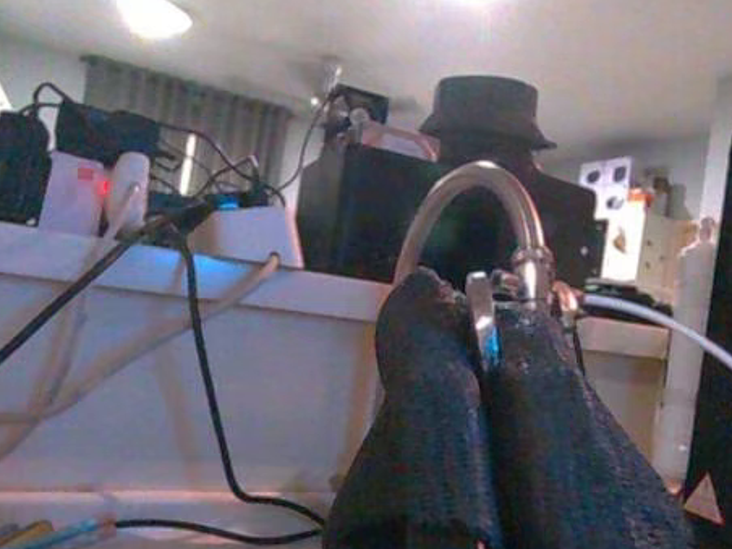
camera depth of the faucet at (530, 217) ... 0.388 m
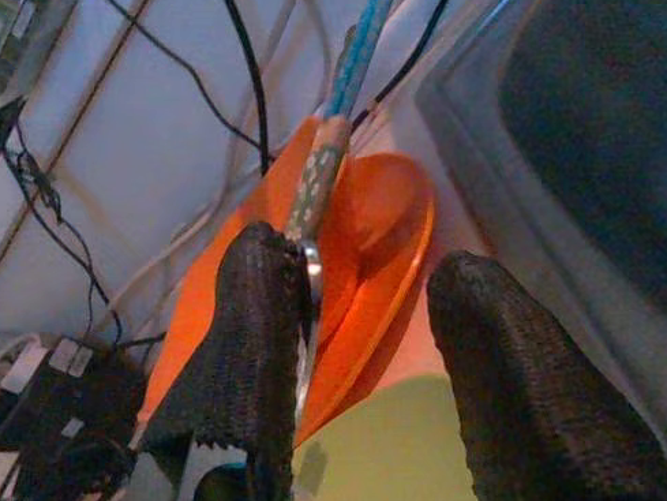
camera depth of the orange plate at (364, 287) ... 0.288 m
